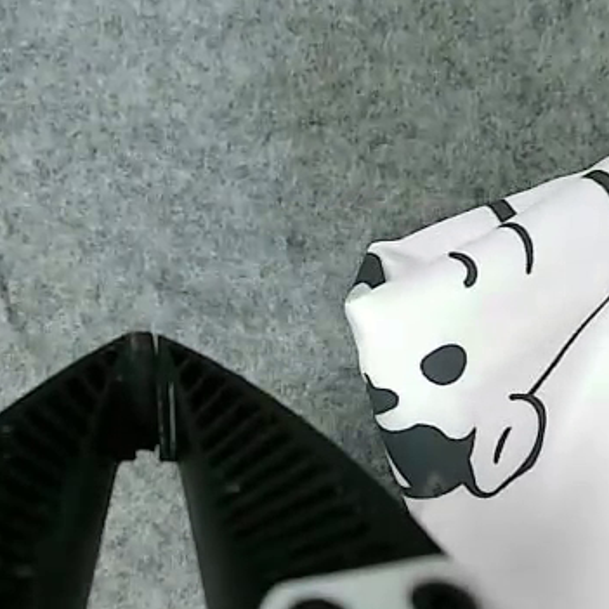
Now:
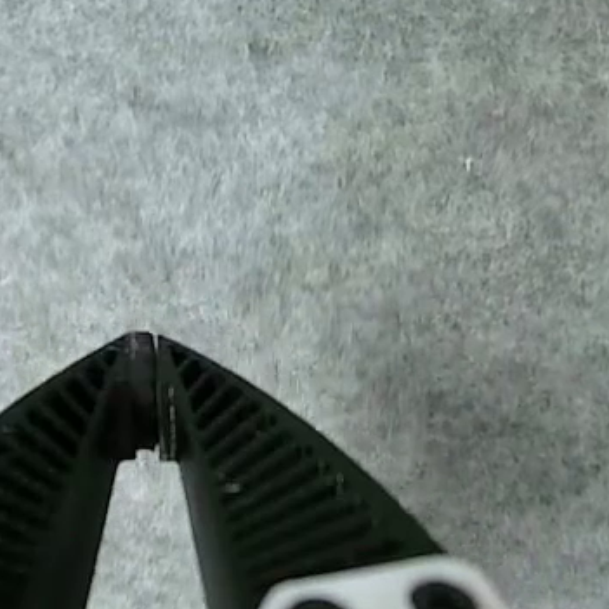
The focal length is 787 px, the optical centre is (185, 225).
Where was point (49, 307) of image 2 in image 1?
hidden
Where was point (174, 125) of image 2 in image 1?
[200, 312]
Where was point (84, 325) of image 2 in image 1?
hidden
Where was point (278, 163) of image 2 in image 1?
[306, 363]
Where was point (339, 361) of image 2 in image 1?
hidden
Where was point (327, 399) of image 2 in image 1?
out of view
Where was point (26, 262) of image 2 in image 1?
hidden
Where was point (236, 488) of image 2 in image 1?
on the gripper
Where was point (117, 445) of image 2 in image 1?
on the gripper
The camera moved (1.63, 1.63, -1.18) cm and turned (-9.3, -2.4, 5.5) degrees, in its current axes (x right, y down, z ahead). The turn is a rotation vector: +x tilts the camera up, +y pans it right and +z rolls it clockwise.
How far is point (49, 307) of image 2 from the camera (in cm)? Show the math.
Same point in image 1: hidden, so can't triangulate
Depth: about 23.2 cm
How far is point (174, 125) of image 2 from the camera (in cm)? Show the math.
Same point in image 1: (200, 312)
Lens distortion: small
Without the rotation = (200, 312) rotated by (9.3, 2.4, -5.5) degrees = (235, 181)
Shift in x = 235 - 174 = 61 px
Pixels from centre = 235 - 185 = 50 px
Depth = (focal length * move right - pixels from centre * move ahead) / shift = (787 * 1.63 - 50 * (-1.18)) / 61 = (1282.81 - (-59)) / 61 = 1341.81 / 61 = 22.0 cm
